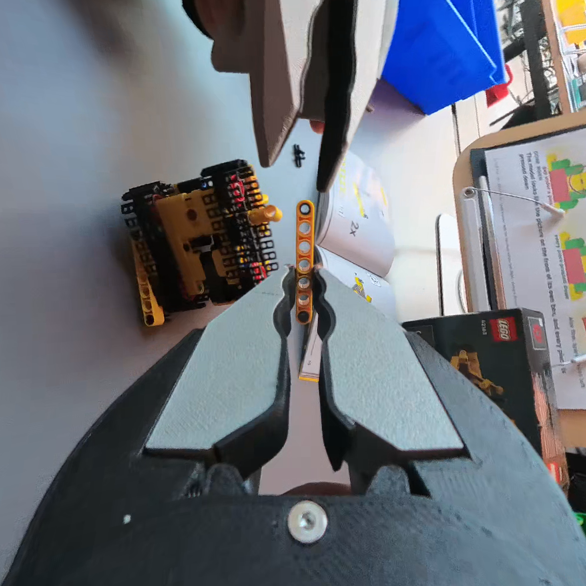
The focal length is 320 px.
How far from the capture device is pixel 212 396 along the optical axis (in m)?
0.07

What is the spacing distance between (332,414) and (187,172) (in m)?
0.21

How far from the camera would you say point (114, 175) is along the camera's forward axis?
198 mm

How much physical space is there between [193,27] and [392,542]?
326mm

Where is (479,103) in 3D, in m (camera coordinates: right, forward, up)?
(0.379, 0.646, 0.381)

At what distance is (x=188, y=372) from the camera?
0.08 meters

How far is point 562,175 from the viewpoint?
33.1 centimetres

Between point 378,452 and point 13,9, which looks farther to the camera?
point 13,9

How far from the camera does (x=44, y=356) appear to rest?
16.3 centimetres

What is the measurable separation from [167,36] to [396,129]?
0.959ft

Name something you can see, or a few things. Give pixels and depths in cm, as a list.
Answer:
- small black pin (298, 156): 29.4 cm
- model (195, 240): 18.0 cm
- blue bin (441, 20): 33.2 cm

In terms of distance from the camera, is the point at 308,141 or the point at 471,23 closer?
the point at 308,141

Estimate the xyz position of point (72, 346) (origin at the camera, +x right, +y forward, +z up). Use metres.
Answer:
(-0.113, 0.170, -0.028)

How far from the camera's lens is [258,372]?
81mm

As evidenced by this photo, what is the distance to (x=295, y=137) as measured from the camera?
0.30 m

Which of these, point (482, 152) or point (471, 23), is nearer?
point (482, 152)

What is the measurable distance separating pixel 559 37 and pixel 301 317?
228.3 cm

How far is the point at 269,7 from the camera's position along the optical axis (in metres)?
0.12
